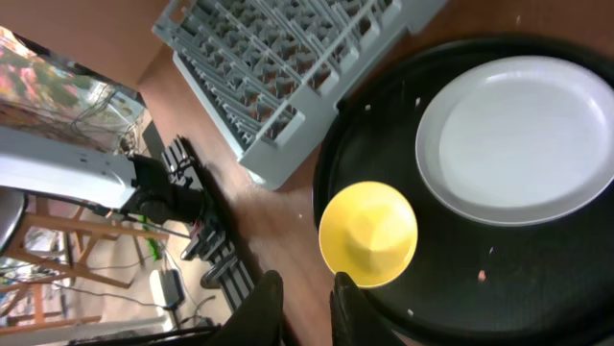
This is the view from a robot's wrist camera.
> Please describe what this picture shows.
The picture shows a wooden tabletop holding a grey rack and a round black tray with a yellow cup and a white dish on it, with a robot arm at the left and dark gripper fingers at the bottom edge.
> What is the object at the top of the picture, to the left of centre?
It is a grey dish rack.
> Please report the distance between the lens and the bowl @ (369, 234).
15.8 in
